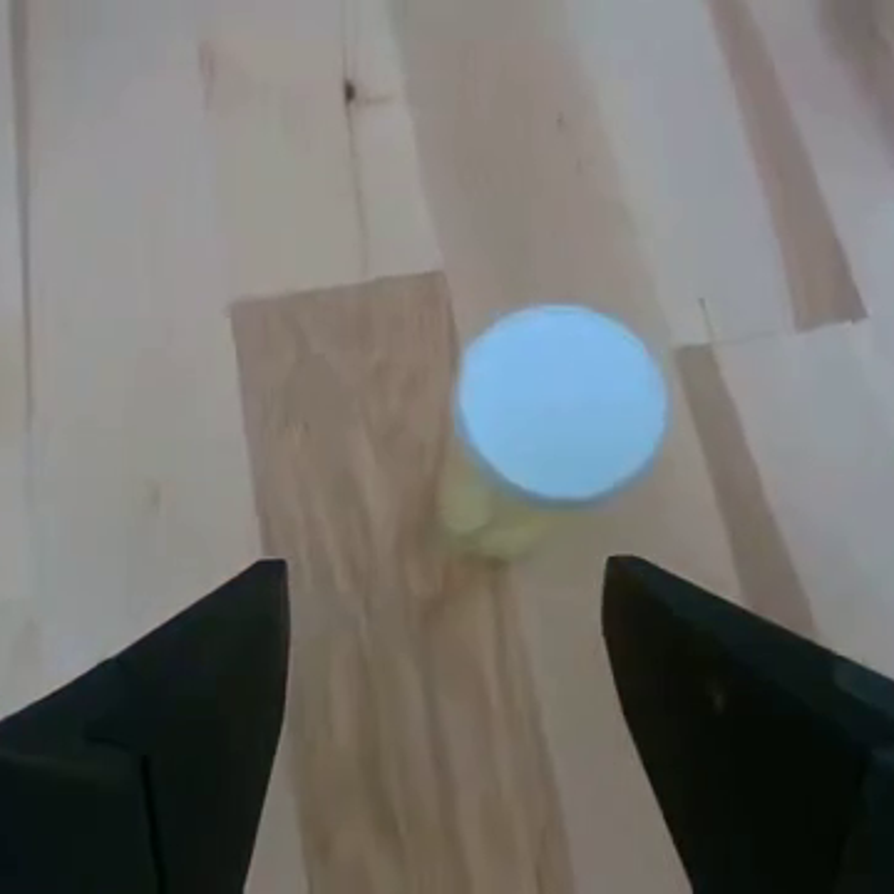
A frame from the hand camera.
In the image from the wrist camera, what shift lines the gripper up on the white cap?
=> 1.3 cm to the right; 2.6 cm up
